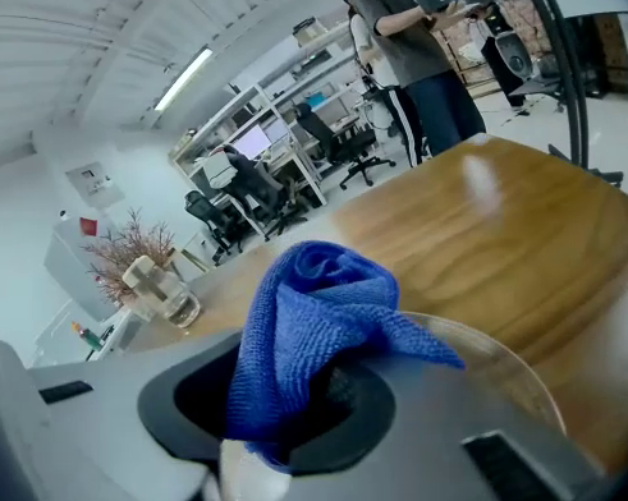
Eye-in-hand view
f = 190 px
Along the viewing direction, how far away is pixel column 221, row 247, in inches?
Looks like 113.5 inches.
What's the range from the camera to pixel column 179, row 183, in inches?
The depth is 106.9 inches.
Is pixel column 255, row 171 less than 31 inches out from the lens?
no
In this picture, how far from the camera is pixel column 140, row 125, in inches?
Estimated at 85.8 inches.
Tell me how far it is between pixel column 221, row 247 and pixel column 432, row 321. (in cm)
That's roughly 316.4 centimetres.
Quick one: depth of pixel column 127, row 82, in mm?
About 1223 millimetres from the camera.
